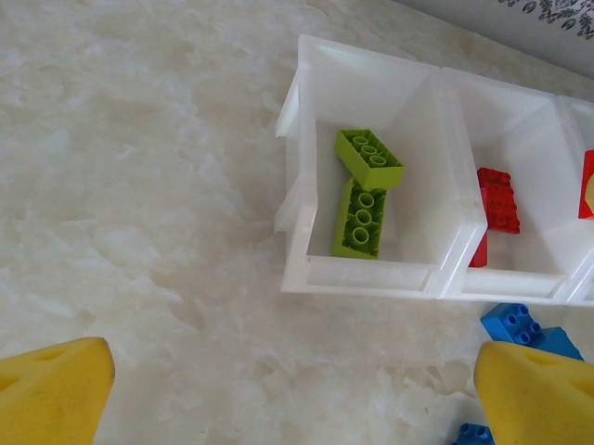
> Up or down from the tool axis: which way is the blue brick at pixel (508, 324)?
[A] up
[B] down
B
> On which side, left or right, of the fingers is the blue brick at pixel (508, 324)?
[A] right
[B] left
A
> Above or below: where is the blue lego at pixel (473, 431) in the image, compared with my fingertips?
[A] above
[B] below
B
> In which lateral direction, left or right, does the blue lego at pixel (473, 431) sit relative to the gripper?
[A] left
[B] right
B
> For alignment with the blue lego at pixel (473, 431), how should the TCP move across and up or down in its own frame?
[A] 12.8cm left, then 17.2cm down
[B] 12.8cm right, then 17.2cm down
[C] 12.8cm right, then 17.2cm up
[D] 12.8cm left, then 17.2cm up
B
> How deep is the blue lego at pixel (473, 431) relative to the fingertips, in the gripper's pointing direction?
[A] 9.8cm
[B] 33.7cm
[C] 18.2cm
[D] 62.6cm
A
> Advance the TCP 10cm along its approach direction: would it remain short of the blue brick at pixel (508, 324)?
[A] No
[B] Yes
B
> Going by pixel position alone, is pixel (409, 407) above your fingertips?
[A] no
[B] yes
A
